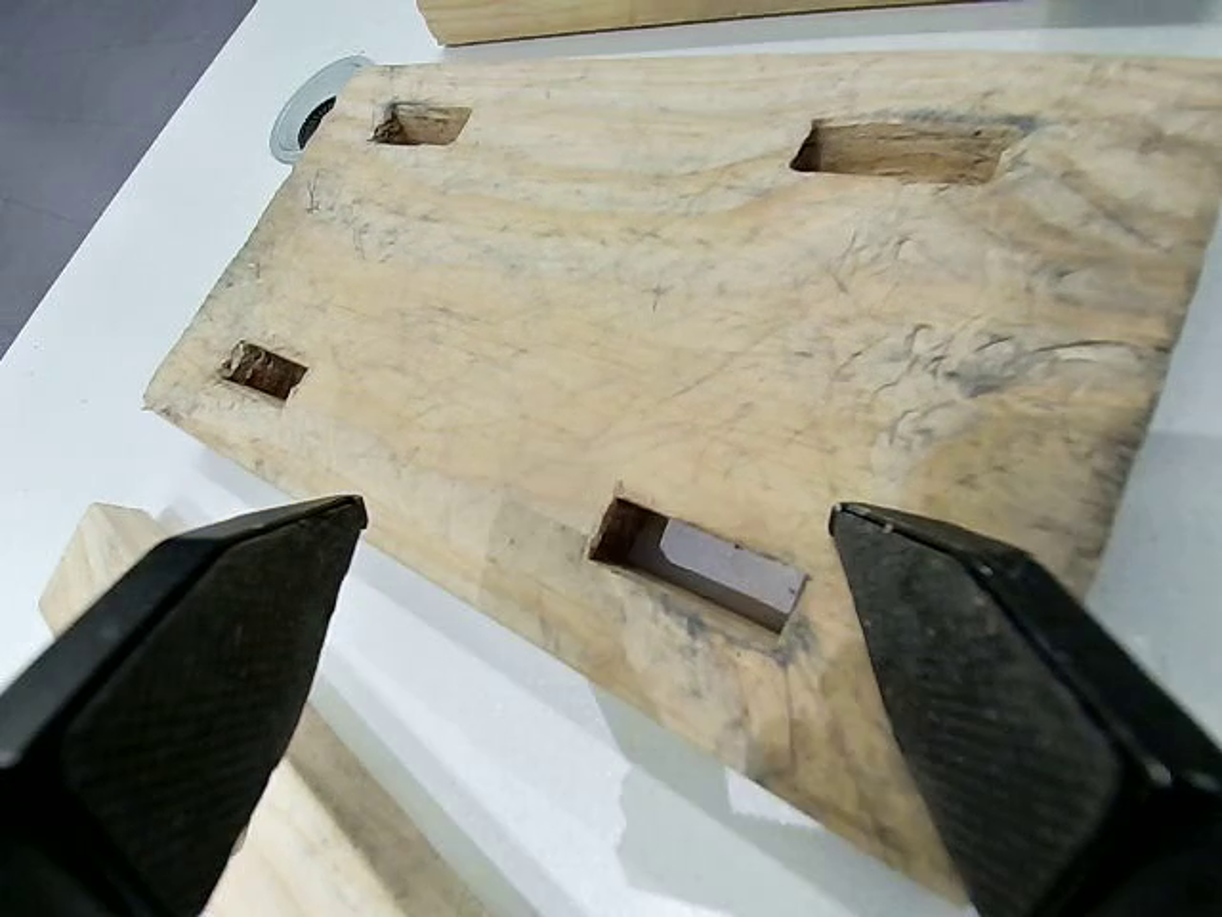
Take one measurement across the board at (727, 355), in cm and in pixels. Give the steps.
Real size: about 14.4 cm
Edges: (546, 650), (914, 54)
Size in pixels = sqrt((914 - 546)^2 + (650 - 54)^2) = 700 px
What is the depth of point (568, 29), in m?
0.204
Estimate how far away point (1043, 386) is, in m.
0.094
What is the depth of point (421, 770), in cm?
14.0
